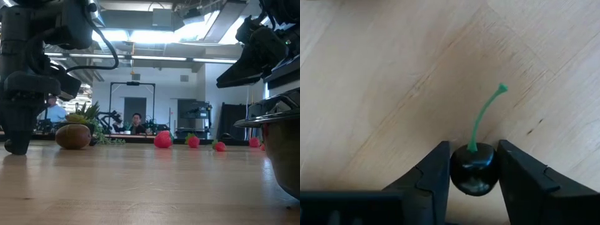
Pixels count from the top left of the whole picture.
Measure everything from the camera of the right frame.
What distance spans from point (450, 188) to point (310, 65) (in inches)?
3.63

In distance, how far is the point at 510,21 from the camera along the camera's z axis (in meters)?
0.088

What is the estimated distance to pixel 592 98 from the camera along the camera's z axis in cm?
9.9

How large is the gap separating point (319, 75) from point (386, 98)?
0.032m

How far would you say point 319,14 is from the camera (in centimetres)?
8.5

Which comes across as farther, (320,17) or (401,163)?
(401,163)

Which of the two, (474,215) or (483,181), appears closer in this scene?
(483,181)

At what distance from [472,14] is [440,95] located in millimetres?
38

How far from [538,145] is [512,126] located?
0.060 ft

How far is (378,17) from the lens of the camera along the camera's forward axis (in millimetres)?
86

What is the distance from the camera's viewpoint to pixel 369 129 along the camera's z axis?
0.329ft

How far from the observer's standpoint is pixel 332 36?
8.7cm

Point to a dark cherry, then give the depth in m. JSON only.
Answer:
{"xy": [474, 176], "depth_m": 0.095}

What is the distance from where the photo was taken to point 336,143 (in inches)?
4.02

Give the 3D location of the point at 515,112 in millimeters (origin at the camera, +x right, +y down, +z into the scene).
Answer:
(33, 0, 100)

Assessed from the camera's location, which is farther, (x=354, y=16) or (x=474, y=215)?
(x=474, y=215)

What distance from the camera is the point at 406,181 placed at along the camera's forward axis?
0.062 meters

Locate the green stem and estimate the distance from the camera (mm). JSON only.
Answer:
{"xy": [479, 117], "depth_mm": 99}

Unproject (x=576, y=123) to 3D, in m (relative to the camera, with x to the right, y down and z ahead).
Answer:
(0.064, 0.005, 0.103)
